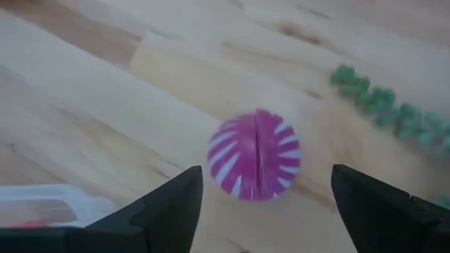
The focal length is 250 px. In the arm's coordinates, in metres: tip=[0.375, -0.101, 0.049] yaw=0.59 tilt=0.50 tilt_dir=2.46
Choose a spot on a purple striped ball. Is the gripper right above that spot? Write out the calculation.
Purple striped ball: pixel (254, 152)
Going straight down, the gripper lands at: (271, 171)
Gap right in the image ≈ -0.008 m
Gap up in the image ≈ 0.010 m
Image right, in the arm's axes = (cos(yaw), sin(yaw)) = (cos(0.59), sin(0.59)) = (0.831, 0.556)
Image up, in the arm's axes = (-sin(yaw), cos(yaw)) = (-0.556, 0.831)
Move = gap right × image right + gap up × image up = -0.008 × (0.831, 0.556) + 0.010 × (-0.556, 0.831) = (-0.012, 0.004) m
Target = tip + move = (0.375, -0.101) + (-0.012, 0.004) = (0.363, -0.097) m
Distance to move = √((-0.012)² + 0.004²) = 0.013 m
Lined up (within 0.02 m)? 0.013 < 0.02, so yes
